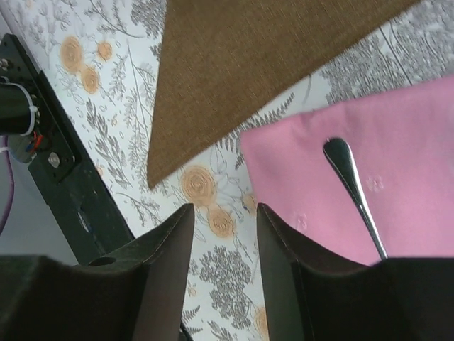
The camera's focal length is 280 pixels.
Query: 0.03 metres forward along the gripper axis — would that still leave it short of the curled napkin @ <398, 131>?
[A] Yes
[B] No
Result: A
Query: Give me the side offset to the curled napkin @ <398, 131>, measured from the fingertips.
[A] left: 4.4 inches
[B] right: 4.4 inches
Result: B
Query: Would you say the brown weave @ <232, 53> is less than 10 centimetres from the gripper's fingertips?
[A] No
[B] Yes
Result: A
